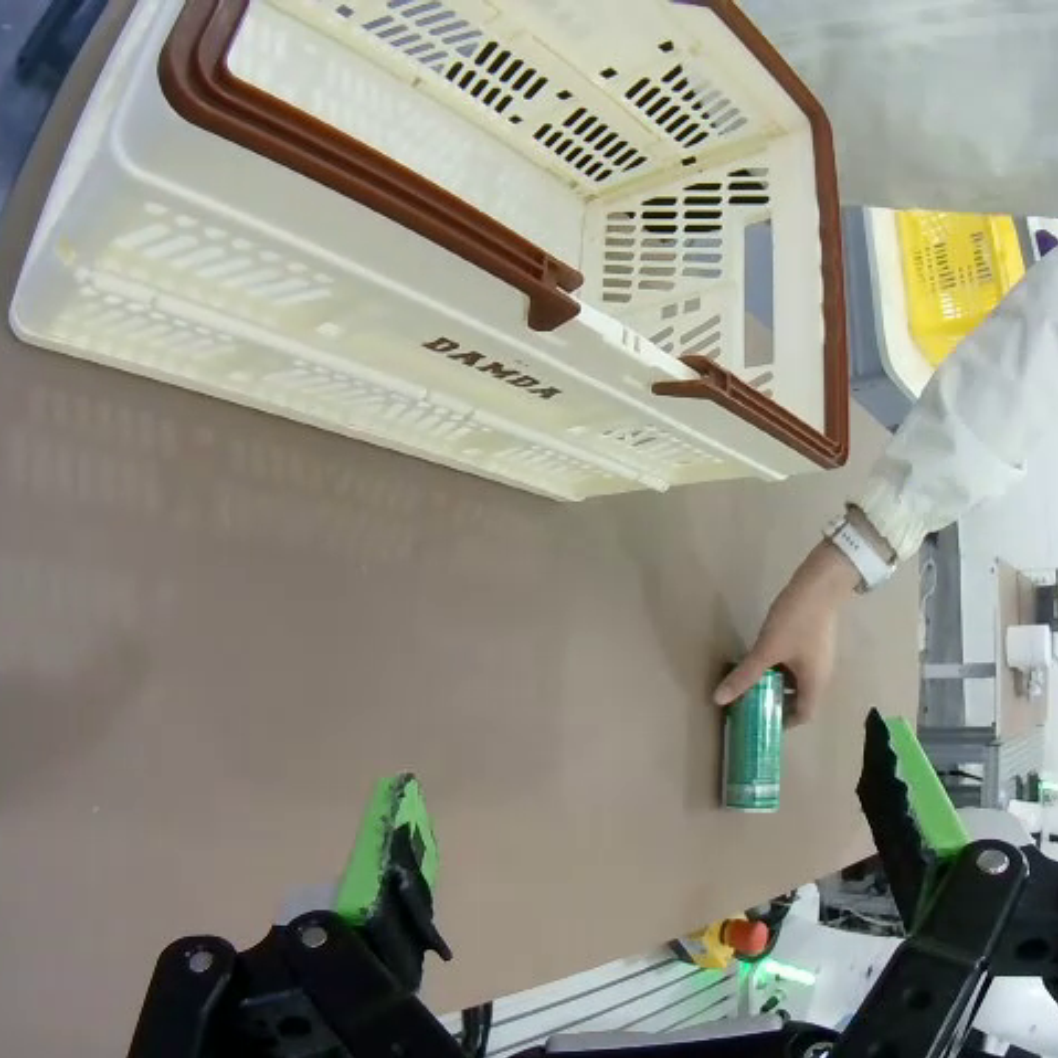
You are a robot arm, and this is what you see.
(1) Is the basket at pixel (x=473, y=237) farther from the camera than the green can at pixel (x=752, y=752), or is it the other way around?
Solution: the green can
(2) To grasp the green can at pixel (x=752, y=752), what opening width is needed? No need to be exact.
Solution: 52 mm
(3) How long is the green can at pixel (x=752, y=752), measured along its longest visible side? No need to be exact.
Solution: 111 mm
